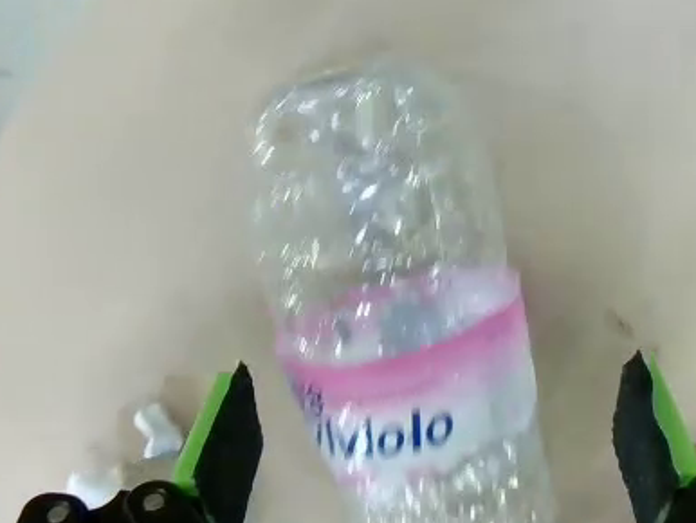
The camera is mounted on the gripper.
depth of the spot at (100,500) (centimeters) = 20.2
depth of the spot at (253,343) (centimeters) = 19.6
depth of the bottle located at (386,217) (centimeters) = 12.8
depth of the spot at (26,125) (centimeters) = 18.9
depth of the spot at (96,408) (centimeters) = 22.1
depth of the spot at (502,211) (centimeters) = 16.7
est. distance the bottle located at (386,217) to the spot at (94,33) (centimeters) = 11.1
the spot at (94,33) distance from lens (centimeters) = 17.5
